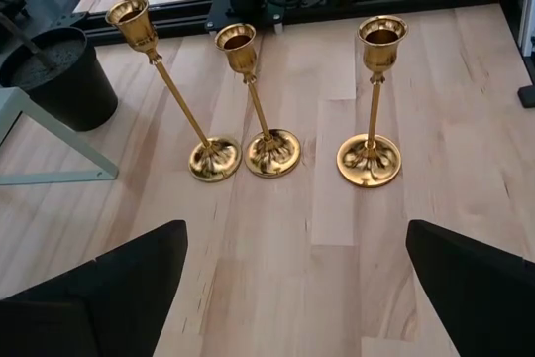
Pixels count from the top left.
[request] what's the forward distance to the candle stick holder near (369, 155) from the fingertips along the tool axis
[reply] That'd be 22.6 cm.
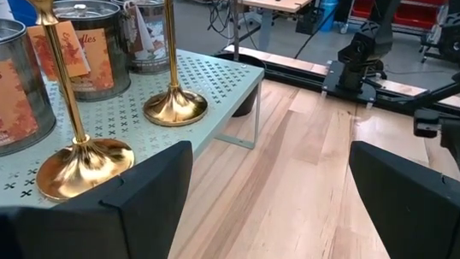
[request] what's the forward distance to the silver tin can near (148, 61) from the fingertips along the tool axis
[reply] That'd be 25.7 cm.
